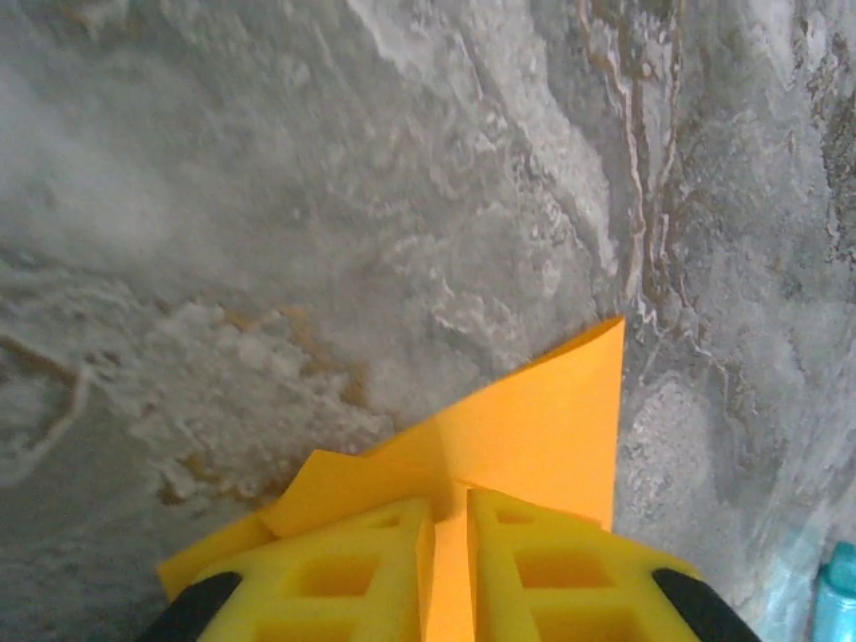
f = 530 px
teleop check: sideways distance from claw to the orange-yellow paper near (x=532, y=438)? From here, 1.8 centimetres right.
